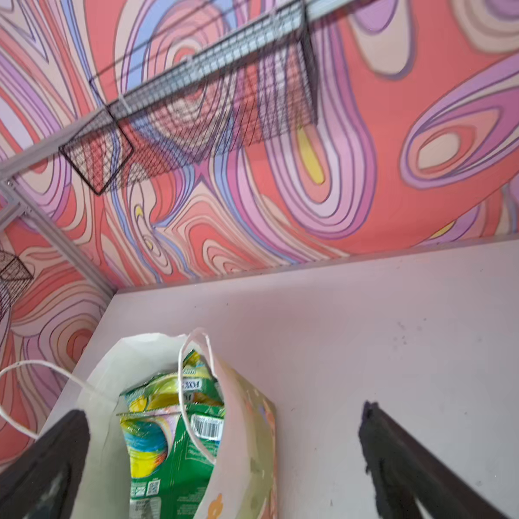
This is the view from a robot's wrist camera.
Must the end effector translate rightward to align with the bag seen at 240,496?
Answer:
Yes.
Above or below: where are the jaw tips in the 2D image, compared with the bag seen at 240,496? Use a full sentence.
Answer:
The jaw tips appear above the bag seen at 240,496 in the 2D image.
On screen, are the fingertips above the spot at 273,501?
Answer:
Yes.
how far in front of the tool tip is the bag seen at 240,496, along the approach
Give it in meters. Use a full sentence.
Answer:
Counting only the direction the gripper points, the bag seen at 240,496 is ahead of the jaw tips by 0.085 meters.
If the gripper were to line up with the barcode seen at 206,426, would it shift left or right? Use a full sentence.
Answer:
Horizontally, the barcode seen at 206,426 is offset from the gripper to the left.
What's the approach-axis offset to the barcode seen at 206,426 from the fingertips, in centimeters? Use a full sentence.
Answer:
Ignoring sideways offset, the barcode seen at 206,426 is ahead of the fingertips along the gripper's axis by 13.4 centimeters.
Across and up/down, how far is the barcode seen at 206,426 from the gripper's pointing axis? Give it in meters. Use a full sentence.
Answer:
It's 0.011 meters left and 0.194 meters down in the gripper's frame.
